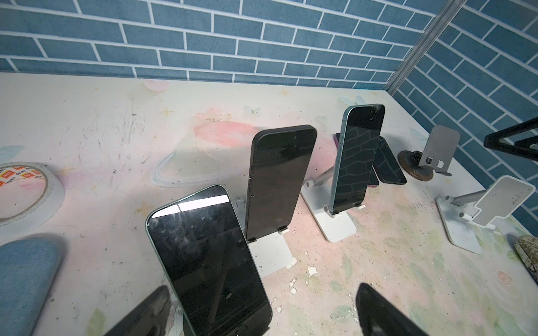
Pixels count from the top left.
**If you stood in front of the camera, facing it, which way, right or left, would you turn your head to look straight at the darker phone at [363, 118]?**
Left.

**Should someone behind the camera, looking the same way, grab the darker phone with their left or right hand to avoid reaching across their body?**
Right.

